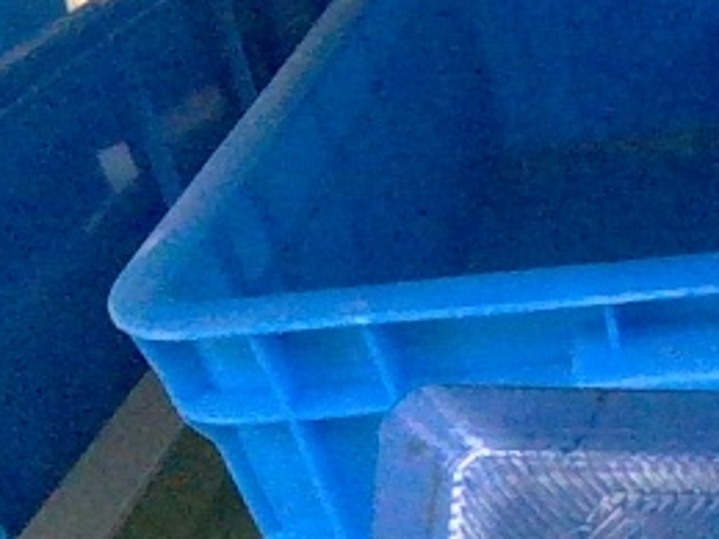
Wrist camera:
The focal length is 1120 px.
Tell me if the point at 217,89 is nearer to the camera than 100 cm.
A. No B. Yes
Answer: B
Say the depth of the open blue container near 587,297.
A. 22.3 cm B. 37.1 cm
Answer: A
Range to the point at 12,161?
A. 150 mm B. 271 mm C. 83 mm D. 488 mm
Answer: D
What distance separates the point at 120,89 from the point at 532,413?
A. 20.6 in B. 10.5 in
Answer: A
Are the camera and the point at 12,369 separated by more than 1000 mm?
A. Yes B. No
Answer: B
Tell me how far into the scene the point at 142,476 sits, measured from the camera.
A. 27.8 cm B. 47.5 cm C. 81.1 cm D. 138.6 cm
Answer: B
